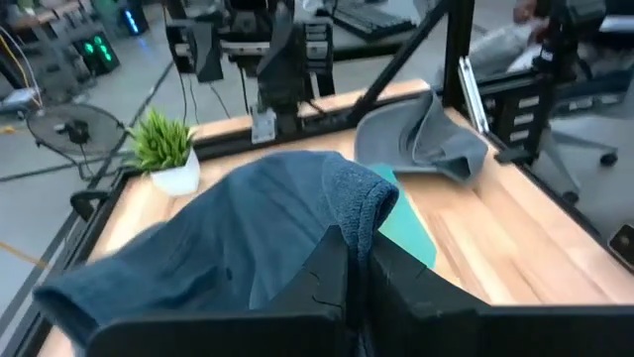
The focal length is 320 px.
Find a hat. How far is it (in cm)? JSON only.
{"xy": [410, 139], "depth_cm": 60.7}
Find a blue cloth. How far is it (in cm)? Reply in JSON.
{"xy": [212, 262], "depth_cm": 18.9}
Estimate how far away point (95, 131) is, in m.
2.382
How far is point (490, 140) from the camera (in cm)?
60.0
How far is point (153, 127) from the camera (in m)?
0.533
